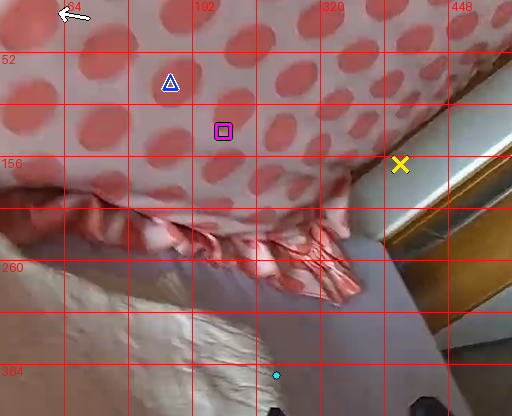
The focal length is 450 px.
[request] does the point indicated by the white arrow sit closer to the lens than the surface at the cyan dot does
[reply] Yep.
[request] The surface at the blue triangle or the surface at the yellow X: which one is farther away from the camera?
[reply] The surface at the yellow X.
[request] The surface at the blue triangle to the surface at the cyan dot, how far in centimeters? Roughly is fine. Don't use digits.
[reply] Twenty-one centimetres.
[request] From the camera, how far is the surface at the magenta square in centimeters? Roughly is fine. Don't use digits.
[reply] Twenty-six centimetres.
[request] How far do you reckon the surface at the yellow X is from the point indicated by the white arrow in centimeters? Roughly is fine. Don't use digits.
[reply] Forty-nine centimetres.
